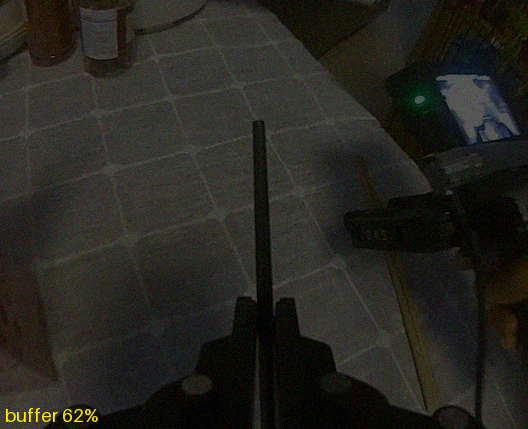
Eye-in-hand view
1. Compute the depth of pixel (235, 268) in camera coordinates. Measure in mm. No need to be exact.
Roughly 273 mm
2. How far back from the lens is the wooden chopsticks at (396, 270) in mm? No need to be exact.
Roughly 289 mm
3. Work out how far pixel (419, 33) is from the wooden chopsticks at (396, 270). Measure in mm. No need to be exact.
Roughly 1325 mm
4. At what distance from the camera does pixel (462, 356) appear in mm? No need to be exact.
Roughly 254 mm
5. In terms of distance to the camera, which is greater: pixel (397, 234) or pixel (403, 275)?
Pixel (403, 275)
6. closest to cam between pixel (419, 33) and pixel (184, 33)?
Pixel (184, 33)
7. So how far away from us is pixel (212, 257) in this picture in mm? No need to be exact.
Roughly 275 mm
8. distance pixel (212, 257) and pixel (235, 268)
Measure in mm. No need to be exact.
Roughly 18 mm
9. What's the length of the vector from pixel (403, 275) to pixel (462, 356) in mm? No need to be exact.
Roughly 83 mm
